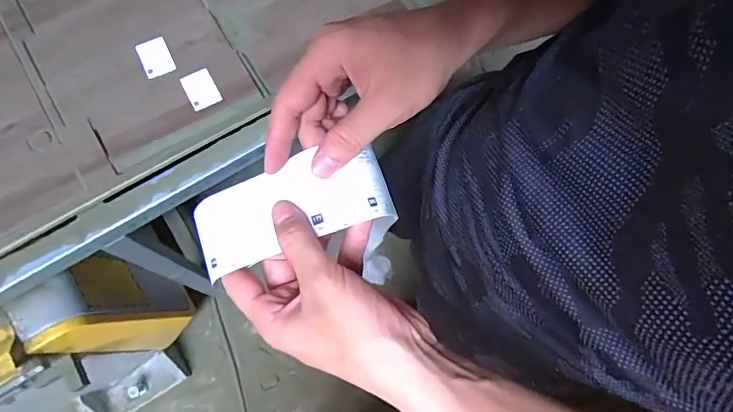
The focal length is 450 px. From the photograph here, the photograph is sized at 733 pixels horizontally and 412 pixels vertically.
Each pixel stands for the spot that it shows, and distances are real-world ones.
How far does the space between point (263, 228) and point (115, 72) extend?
512 millimetres

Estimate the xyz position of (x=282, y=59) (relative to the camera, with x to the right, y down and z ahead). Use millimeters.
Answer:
(-127, -221, 683)

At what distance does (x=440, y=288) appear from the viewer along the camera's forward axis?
47.8cm

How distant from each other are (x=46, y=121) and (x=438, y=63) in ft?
2.012

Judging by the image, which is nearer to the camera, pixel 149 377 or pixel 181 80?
pixel 181 80

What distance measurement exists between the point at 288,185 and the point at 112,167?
43.4 centimetres

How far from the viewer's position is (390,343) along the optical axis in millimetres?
259

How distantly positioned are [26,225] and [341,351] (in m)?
0.558

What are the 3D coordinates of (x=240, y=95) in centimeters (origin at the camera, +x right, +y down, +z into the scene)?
(-18.5, -16.2, 66.2)

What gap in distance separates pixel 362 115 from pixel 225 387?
127.9 cm

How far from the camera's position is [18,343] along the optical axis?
0.722 metres

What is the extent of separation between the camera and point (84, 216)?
0.639 m

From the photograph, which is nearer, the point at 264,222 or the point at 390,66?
the point at 390,66

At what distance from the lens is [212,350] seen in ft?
4.822

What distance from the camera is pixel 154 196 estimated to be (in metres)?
0.662

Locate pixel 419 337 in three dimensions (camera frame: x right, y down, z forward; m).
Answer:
(0.032, 0.080, 0.276)

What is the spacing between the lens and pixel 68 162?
624mm

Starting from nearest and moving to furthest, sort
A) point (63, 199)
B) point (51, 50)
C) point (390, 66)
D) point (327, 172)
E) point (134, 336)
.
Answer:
point (390, 66) → point (327, 172) → point (63, 199) → point (51, 50) → point (134, 336)

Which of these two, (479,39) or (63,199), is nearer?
(479,39)

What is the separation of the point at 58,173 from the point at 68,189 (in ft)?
0.095

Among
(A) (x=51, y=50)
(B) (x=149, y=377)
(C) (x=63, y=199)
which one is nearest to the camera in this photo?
(C) (x=63, y=199)

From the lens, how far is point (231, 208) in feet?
1.063

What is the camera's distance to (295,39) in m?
0.689
